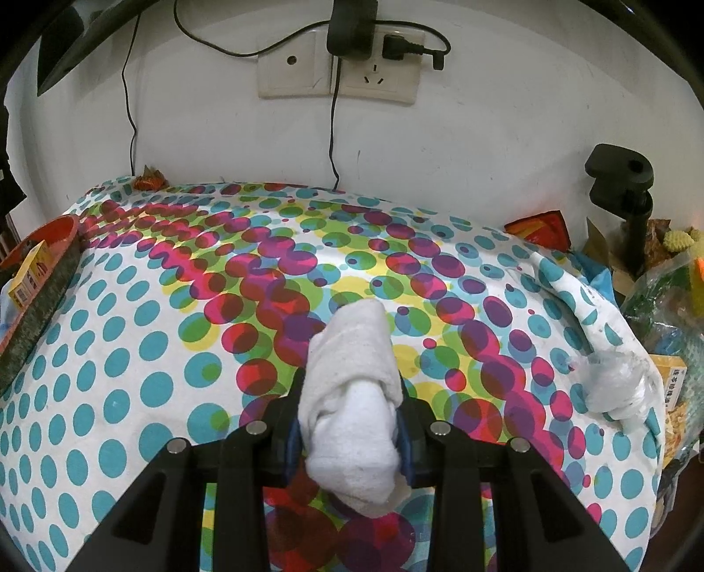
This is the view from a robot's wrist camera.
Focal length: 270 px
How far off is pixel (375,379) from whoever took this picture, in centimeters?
8.6 cm
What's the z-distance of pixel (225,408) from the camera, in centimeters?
12.5 cm
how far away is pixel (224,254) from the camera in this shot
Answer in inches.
8.2 in
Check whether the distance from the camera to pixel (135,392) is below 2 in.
nope
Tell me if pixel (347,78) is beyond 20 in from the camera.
nope
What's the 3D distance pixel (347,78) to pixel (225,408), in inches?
11.5 in
